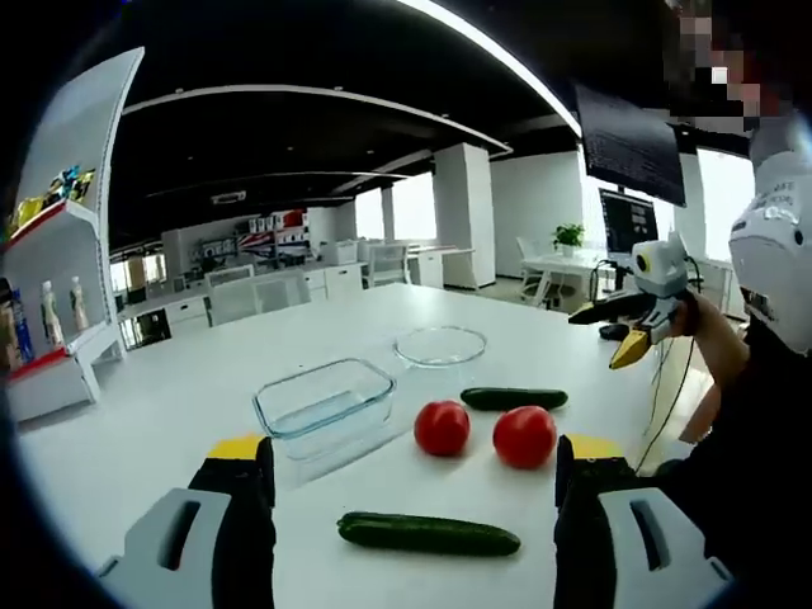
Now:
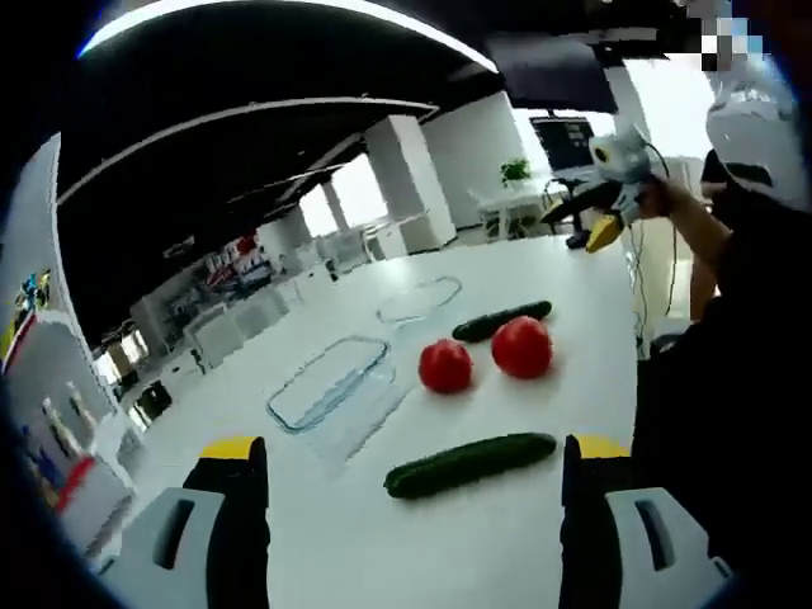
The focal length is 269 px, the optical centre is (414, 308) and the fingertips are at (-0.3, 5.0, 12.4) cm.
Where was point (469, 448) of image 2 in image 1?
[433, 522]
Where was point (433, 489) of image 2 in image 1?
[385, 545]
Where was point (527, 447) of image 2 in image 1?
[493, 540]
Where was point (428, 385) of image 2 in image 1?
[419, 439]
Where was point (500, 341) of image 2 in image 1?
[505, 425]
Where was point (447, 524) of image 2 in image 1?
[388, 584]
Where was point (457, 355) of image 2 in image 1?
[458, 421]
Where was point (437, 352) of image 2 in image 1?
[440, 411]
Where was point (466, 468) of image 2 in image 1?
[423, 539]
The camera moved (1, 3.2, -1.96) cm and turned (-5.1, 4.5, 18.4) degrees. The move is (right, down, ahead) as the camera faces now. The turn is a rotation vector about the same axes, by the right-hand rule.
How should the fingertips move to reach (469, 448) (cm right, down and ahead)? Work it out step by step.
Same point in image 1: (433, 522)
Lens distortion: too large to triangulate
Estimated depth ≈ 22.0 cm
Right of the camera ≈ 5.0 cm
Down from the camera ≈ 12.8 cm
From the fingertips = (right, down, depth) − fingertips = (5.0, 12.8, 22.0) − (-0.3, 5.0, 12.4) = (5.3, 7.8, 9.6) cm
Would closing now pinch that exact spot? no
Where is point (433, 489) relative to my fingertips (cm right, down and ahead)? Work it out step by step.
Same point in image 1: (385, 545)
Lens distortion: too large to triangulate
Estimated depth ≈ 22.3 cm
Right of the camera ≈ 1.8 cm
Down from the camera ≈ 17.9 cm
From the fingertips = (right, down, depth) − fingertips = (1.8, 17.9, 22.3) − (-0.3, 5.0, 12.4) = (2.1, 12.9, 9.9) cm
Would closing now pinch that exact spot? no
